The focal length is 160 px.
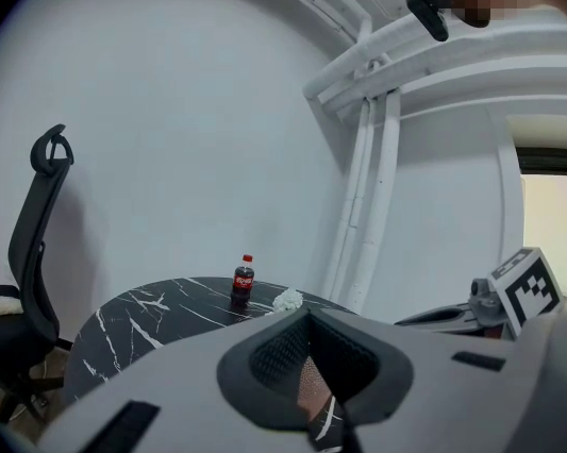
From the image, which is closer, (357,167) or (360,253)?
(360,253)

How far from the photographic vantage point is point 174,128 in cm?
67.4

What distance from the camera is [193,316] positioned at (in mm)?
349

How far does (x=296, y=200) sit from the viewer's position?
1039 mm

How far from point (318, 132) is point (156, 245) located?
124.9 cm

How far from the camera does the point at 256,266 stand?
3.083ft

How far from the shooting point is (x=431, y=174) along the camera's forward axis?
25.15 inches

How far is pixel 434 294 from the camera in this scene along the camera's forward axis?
51.7 centimetres

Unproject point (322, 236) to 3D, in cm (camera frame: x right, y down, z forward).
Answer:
(29.2, 7.5, 116.0)

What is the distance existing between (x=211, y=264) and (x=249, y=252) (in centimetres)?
22.0

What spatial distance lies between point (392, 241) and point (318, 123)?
3.249ft

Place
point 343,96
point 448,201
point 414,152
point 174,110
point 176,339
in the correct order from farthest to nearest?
point 343,96 > point 414,152 > point 174,110 > point 448,201 > point 176,339

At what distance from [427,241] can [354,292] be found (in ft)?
1.492

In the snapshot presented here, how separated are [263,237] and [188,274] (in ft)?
1.501

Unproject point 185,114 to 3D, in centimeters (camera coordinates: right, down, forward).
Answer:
(-52.3, -58.2, 68.7)

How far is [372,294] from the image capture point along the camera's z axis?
2.628ft

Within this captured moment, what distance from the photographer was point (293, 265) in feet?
3.469

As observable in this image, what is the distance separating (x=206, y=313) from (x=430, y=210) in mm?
1040

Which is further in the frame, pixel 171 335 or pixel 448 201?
pixel 448 201

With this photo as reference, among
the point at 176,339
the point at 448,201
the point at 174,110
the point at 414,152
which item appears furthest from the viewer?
the point at 414,152

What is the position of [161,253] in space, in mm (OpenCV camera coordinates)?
(-609, 129, 701)

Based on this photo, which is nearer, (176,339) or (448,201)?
(176,339)

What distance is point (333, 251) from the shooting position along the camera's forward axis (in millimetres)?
841
